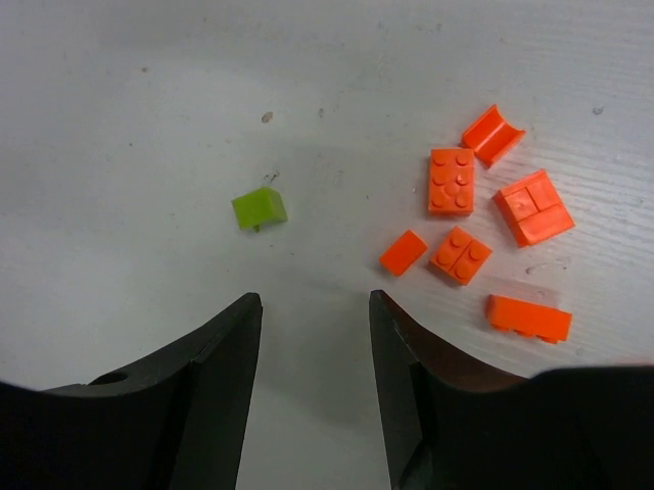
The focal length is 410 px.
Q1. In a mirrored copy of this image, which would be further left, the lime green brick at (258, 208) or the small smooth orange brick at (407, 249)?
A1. the small smooth orange brick

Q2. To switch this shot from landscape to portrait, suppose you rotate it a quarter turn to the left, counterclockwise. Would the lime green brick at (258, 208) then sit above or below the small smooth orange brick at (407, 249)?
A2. below

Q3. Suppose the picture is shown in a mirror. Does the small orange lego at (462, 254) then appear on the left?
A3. yes

